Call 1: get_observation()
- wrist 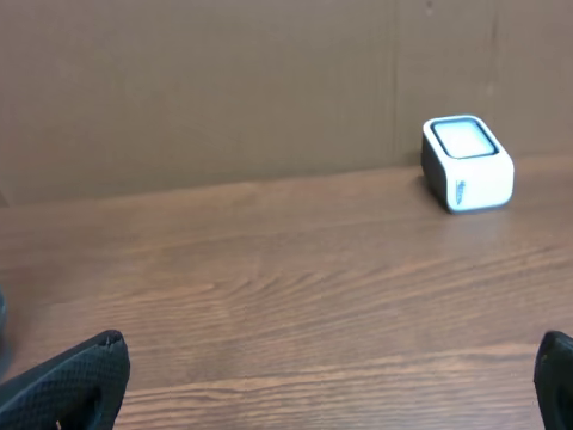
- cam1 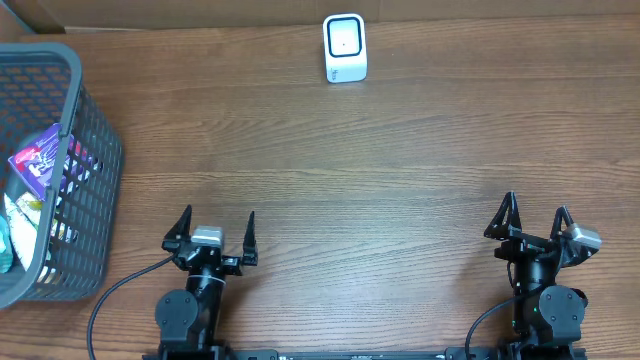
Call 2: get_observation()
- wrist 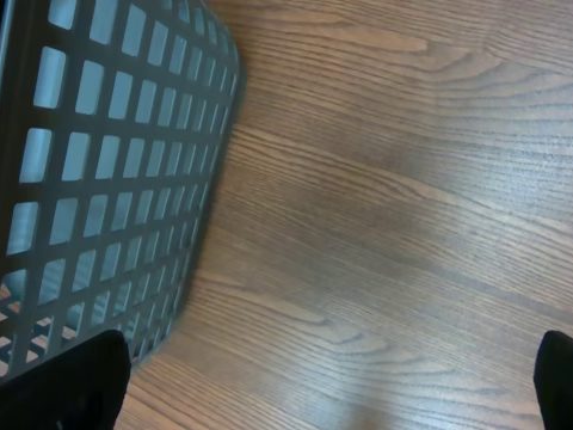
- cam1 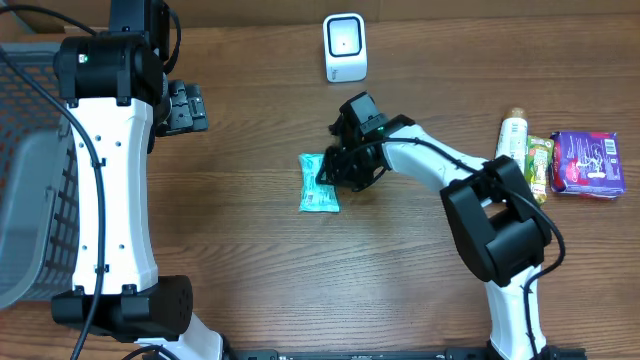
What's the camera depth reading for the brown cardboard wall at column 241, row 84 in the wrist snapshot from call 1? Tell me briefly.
56.6 centimeters or so.

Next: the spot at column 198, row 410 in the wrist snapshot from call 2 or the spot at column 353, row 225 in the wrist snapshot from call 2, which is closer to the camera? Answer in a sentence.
The nearer one is the spot at column 353, row 225 in the wrist snapshot from call 2.

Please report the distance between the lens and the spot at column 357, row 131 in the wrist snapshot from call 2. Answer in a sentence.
It's about 37.1 centimeters away.

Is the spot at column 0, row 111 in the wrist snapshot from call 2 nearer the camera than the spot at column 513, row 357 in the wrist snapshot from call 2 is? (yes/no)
yes

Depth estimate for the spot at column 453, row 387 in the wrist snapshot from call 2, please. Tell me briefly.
Maybe 36.3 centimeters.

